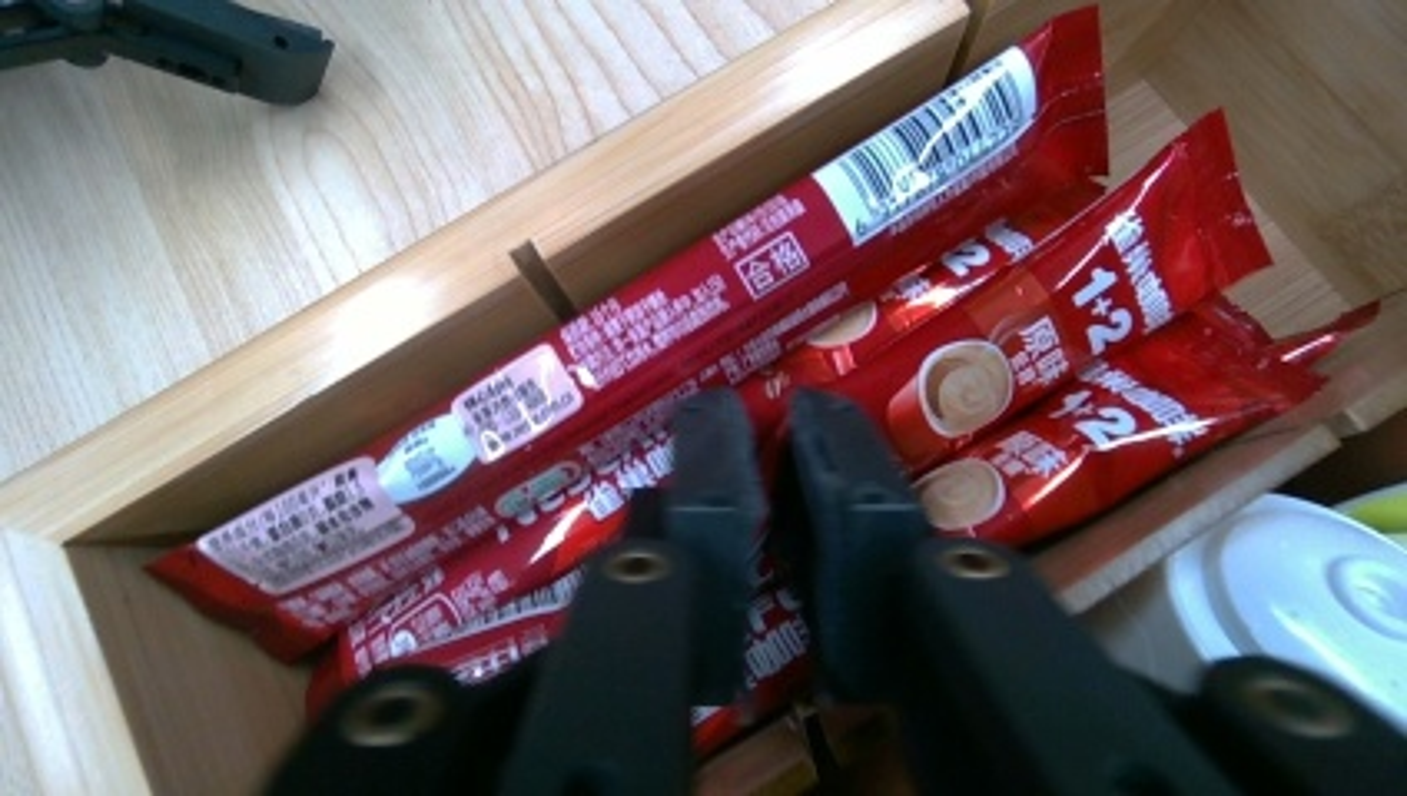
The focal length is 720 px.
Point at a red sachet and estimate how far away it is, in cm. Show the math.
Position in the image: (472, 472)
Edges: (221, 615), (1099, 86)
Apparent span = sqrt((1099 - 221)^2 + (615 - 86)^2) = 1025 px
True span ≈ 14.8 cm
Distance = focal length * true span / apparent span = 720 * 14.8 / 1025 = 10.4 cm
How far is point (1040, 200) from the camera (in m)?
0.112
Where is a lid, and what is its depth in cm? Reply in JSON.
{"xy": [1302, 572], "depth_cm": 8.0}
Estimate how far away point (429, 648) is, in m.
0.108
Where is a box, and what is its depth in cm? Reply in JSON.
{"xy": [147, 704], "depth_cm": 8.8}
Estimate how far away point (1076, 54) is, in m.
0.100
